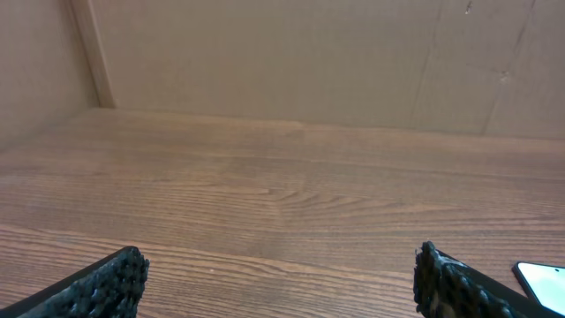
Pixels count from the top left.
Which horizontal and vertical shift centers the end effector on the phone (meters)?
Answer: 0.252 right, then 0.154 down
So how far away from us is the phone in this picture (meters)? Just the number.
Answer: 0.278
